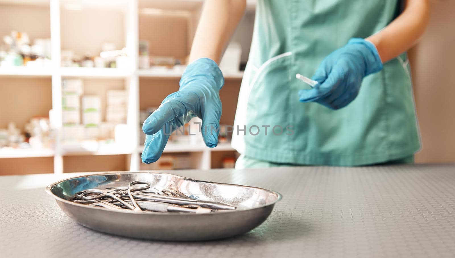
**Question:** I'm curious how wide the blue latex glove seen at (x=186, y=108) is. Tell me briefly.
**Answer:** Roughly 0.089 m.

**Question:** Report the point-to-point distance between the stainless steel kidney dish seen at (x=164, y=220) and the blue latex glove seen at (x=186, y=108). Tell me briefly.
**Answer:** About 0.251 m apart.

**Question:** Longest visible extent of the stainless steel kidney dish seen at (x=164, y=220)? Tell me briefly.
**Answer:** I make the stainless steel kidney dish seen at (x=164, y=220) about 0.230 m.

**Question:** Need depth of the blue latex glove seen at (x=186, y=108) from the camera. Tell me briefly.
**Answer:** About 0.753 m from the camera.

